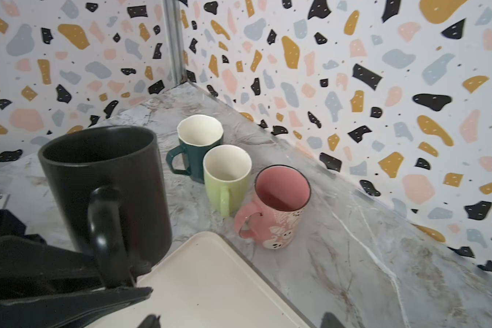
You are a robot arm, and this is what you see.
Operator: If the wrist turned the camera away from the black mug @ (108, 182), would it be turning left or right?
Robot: Right
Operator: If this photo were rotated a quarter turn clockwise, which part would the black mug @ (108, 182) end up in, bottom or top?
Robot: Top
